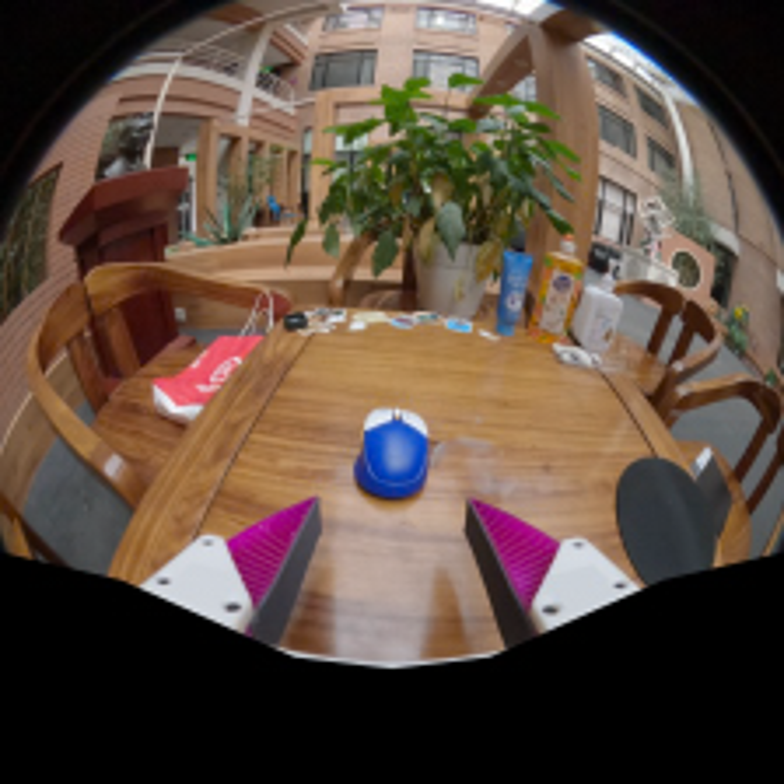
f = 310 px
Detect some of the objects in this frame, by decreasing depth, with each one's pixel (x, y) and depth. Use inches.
1. green potted plant: [449, 194], 30.2 in
2. red and white bag: [180, 397], 20.1 in
3. small black object: [295, 320], 19.7 in
4. white bottle: [596, 320], 19.6 in
5. blue tube: [516, 267], 19.0 in
6. blue computer mouse: [390, 460], 9.7 in

